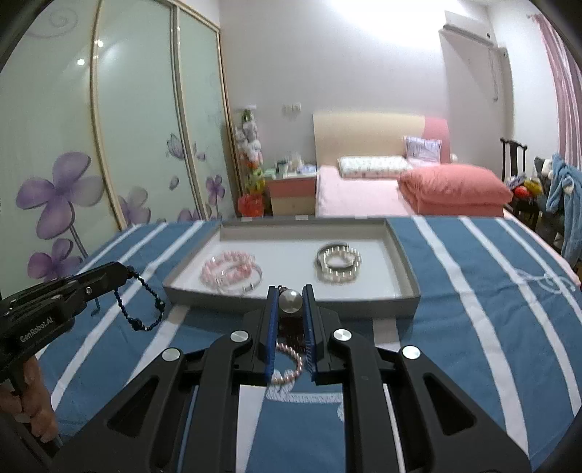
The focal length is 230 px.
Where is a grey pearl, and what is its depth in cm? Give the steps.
Position in the image: (290, 301)
Edge pixels: (288, 313), (291, 289)
Size in pixels = sqrt((291 - 288)^2 + (313 - 289)^2) = 24 px
Actual size: about 1.3 cm
Distance from the camera = focal length * actual size / size in pixels = 230 * 1.3 / 24 = 12.5 cm
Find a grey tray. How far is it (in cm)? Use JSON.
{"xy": [407, 277], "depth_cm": 25.2}
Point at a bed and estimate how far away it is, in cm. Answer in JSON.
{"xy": [364, 189], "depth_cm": 152.8}
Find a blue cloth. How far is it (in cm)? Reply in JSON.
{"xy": [473, 291], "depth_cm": 22.7}
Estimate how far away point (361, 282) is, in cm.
28.6
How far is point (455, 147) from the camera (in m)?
1.85
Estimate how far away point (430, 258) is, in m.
0.31
